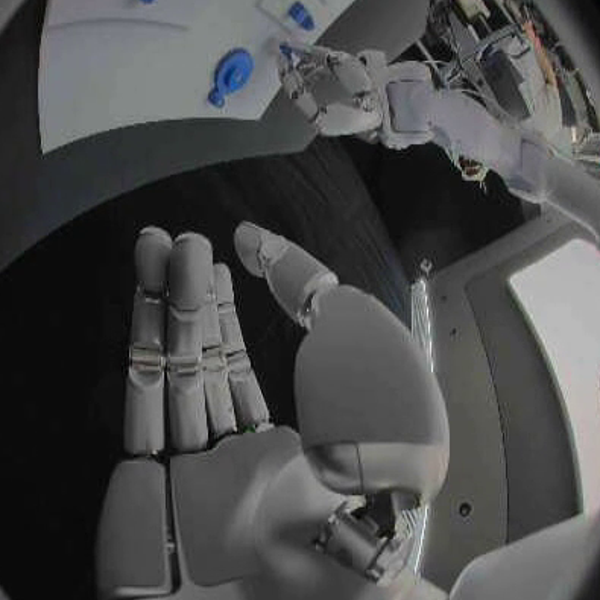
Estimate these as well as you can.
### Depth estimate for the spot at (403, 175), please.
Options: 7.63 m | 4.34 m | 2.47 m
2.47 m

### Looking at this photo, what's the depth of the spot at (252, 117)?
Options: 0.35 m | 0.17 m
0.35 m

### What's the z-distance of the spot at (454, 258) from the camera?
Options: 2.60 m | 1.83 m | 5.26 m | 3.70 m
2.60 m

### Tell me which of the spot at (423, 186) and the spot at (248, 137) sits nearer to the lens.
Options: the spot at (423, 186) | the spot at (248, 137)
the spot at (248, 137)

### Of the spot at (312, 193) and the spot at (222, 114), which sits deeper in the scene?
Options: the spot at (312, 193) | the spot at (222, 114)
the spot at (312, 193)

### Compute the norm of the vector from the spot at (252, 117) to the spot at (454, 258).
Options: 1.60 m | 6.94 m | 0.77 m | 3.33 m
3.33 m

